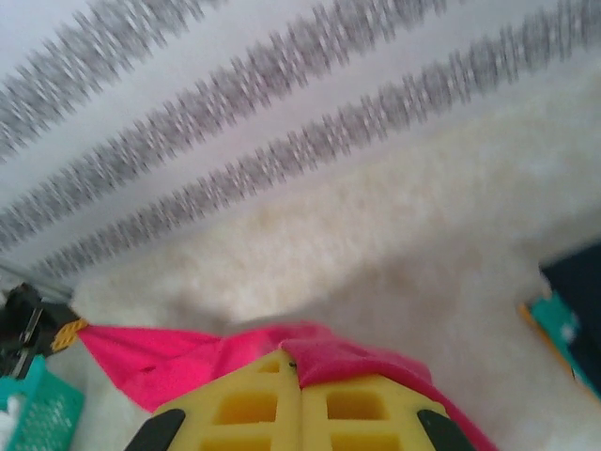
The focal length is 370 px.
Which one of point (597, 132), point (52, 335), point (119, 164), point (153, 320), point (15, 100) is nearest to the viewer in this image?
point (597, 132)

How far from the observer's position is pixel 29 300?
0.443 meters

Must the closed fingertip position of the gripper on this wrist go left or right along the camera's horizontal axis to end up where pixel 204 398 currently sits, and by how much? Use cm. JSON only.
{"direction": "left", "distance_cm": 1.8}

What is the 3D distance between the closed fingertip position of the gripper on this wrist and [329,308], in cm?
39.4

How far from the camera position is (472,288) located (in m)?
0.398

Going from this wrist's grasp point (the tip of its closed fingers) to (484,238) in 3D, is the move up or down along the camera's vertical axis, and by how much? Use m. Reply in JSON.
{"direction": "up", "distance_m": 0.025}

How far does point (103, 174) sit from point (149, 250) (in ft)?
0.714

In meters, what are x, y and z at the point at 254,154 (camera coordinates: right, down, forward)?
(-0.073, -0.117, 0.577)

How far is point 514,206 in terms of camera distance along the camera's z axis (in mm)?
423

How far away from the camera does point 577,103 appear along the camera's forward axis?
450 mm

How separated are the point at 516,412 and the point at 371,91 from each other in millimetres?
398

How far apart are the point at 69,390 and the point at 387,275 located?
0.559 metres

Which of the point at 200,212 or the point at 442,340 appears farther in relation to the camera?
the point at 200,212

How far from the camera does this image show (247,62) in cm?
46.2

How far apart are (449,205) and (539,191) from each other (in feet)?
0.323

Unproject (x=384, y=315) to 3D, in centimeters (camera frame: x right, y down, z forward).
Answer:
(9.9, 10.1, 43.5)

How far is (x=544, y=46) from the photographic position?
44.5 cm

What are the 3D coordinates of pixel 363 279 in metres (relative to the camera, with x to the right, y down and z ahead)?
(0.081, 0.064, 0.476)

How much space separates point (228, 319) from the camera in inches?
22.17

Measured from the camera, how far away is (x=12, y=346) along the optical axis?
427 mm

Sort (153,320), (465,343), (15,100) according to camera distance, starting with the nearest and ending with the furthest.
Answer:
(465,343), (15,100), (153,320)

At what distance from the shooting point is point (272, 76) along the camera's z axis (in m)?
0.477

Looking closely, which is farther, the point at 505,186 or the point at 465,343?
the point at 505,186

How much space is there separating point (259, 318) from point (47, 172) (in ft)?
1.405

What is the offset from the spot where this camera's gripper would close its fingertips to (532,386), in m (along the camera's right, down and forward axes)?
(0.206, 0.104, 0.232)

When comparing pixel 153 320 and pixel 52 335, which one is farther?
pixel 153 320

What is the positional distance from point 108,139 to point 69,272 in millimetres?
450
